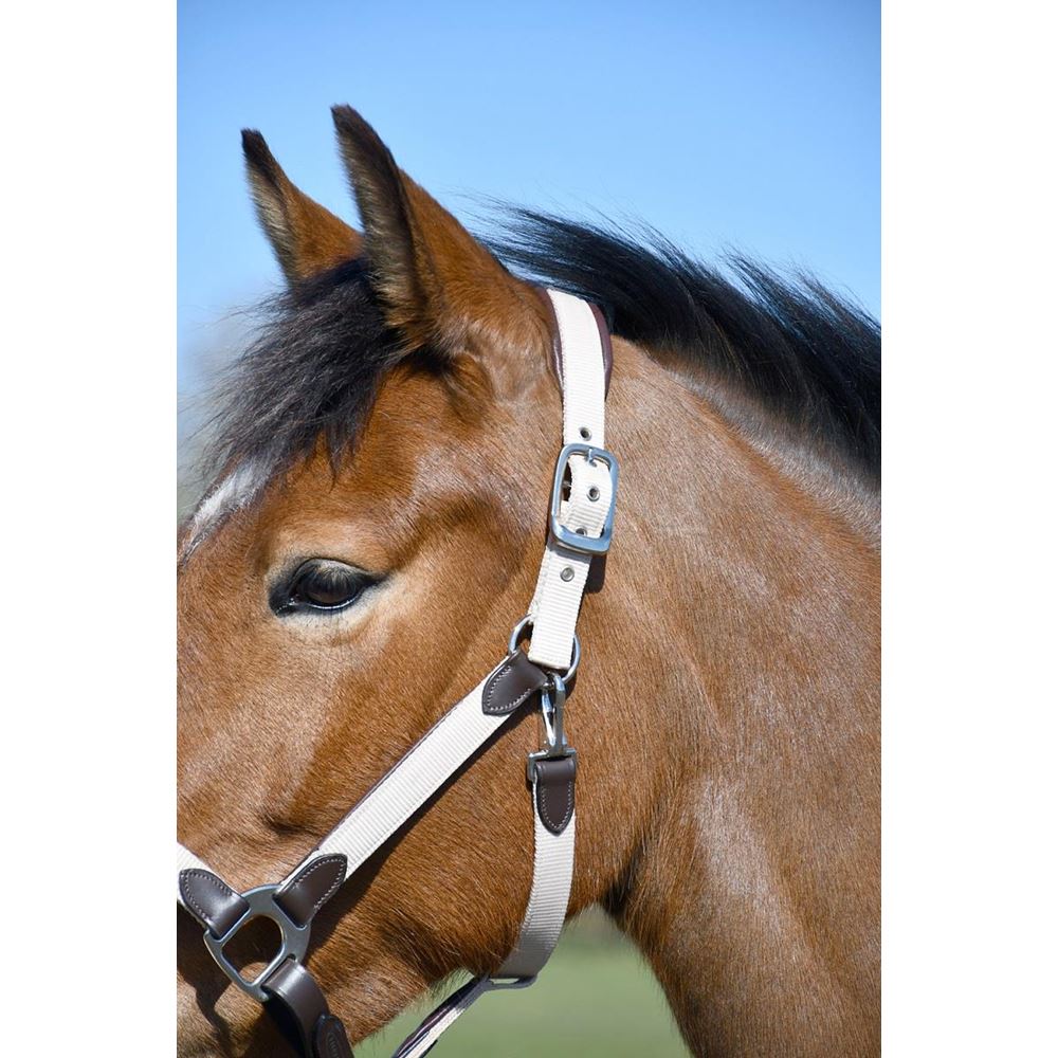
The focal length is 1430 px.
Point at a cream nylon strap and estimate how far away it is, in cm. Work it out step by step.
Position in the image: (583, 484)
Edges: (558, 668), (589, 306)
Apparent size = √((589 - 558)² + (668 - 306)²) = 363 px
Physical size ≈ 19.1 cm
Depth = focal length × physical size / apparent size = 1430 × 19.1 / 363 = 75.2 cm
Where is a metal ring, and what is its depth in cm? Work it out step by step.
Position in the image: (521, 636)
Edges: (513, 631), (580, 662)
Apparent size = √((580 - 513)² + (662 - 631)²) = 74 px
Physical size ≈ 3.9 cm
Depth = focal length × physical size / apparent size = 1430 × 3.9 / 74 = 75.4 cm
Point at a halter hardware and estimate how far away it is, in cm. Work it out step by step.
Position in the image: (558, 497)
Edges: (581, 553), (584, 444)
Apparent size = √((584 - 581)² + (553 - 444)²) = 109 px
Physical size ≈ 5.7 cm
Depth = focal length × physical size / apparent size = 1430 × 5.7 / 109 = 74.8 cm
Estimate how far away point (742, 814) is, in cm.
78.9
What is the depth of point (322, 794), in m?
0.747
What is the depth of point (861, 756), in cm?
81.4
